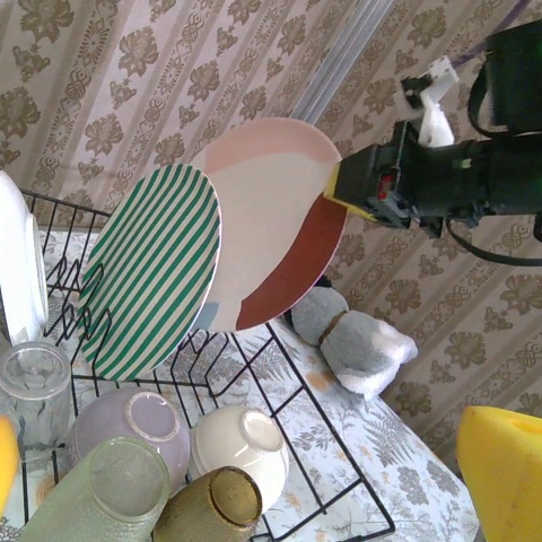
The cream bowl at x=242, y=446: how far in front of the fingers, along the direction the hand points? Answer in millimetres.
236
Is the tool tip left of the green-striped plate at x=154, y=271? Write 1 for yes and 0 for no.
0
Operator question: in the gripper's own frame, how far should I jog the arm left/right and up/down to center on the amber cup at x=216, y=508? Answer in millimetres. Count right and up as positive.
-9, -235
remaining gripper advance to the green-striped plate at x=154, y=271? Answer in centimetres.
35.1
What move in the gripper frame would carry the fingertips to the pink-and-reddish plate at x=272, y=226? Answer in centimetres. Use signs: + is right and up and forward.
4.7, -8.9, 37.3
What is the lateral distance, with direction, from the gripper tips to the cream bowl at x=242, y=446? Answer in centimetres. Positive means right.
1.4
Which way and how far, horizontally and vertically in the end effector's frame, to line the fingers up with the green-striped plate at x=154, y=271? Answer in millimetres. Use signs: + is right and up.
-79, -132
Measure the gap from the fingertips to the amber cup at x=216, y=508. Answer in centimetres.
27.9
